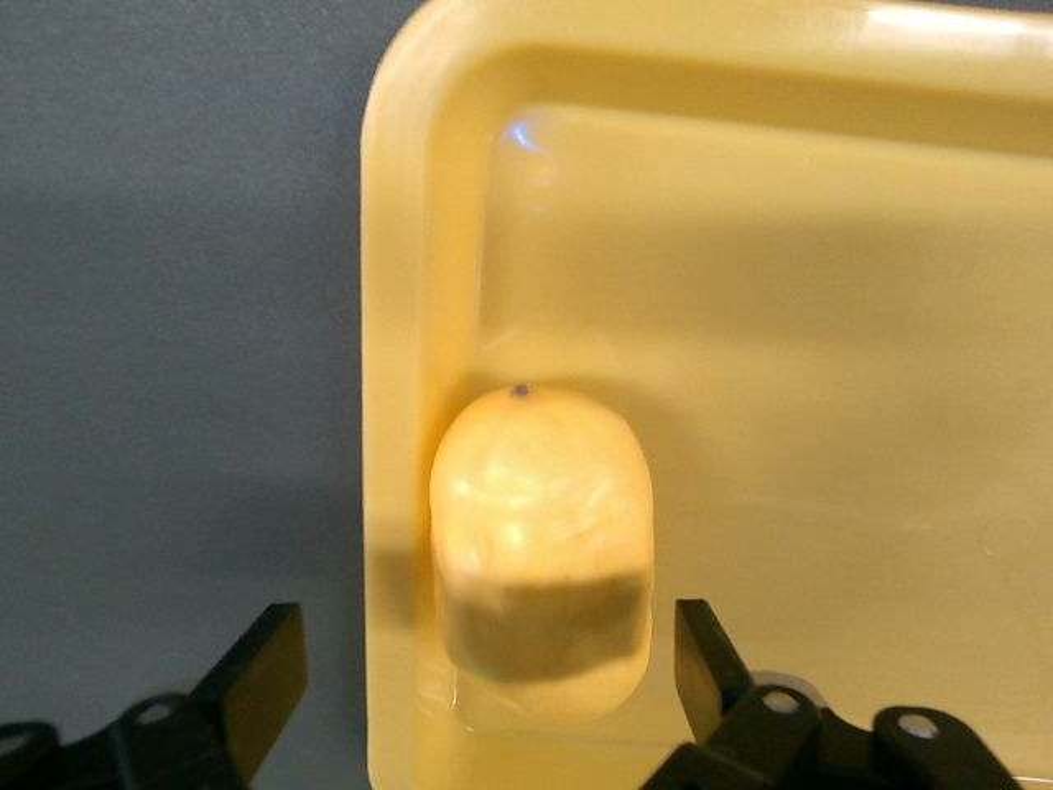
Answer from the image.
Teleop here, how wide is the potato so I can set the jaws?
About 2.2 inches, judging by the image.

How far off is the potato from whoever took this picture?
Its depth is about 5.8 inches.

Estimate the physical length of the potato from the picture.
Around 3.6 inches, longest side.

